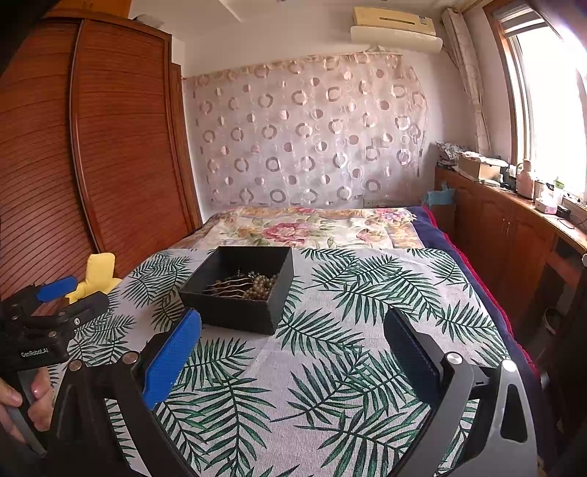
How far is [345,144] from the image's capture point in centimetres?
190.4

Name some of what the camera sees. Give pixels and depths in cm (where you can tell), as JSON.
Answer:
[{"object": "beaded bracelet", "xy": [261, 284]}, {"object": "black open box", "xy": [240, 286], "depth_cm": 33.0}]

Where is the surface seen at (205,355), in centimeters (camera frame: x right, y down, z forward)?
(-10.7, 13.3, 24.2)

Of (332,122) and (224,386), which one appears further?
(332,122)

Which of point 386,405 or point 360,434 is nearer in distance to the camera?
point 360,434

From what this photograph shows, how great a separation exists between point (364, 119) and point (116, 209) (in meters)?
2.012

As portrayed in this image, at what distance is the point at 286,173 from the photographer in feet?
6.940

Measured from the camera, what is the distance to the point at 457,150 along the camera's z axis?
4.867 ft

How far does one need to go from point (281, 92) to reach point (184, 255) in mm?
1936

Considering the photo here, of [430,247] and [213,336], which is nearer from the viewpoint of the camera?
[213,336]

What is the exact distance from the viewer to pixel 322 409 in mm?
173

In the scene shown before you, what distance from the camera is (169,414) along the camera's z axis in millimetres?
163

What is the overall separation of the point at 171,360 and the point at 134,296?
38.2 centimetres

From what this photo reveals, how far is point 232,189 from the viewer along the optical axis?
2.267m

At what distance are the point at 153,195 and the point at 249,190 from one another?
1.267 metres

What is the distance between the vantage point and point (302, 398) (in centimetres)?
18.6

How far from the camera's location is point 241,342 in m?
0.258

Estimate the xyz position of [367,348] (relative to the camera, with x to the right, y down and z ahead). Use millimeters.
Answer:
(86, 116, 231)
